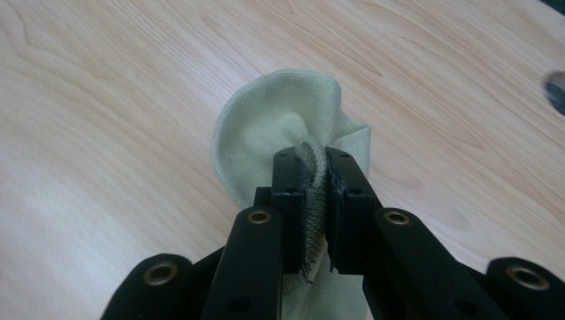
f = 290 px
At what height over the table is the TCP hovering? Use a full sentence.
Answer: The fingertips are 8.6 centimeters off the table.
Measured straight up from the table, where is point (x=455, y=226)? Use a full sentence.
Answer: Measured up from the table, point (x=455, y=226) is at 0.0 centimeters.
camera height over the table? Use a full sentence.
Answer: The lens's height over the table is 19.4 centimeters.
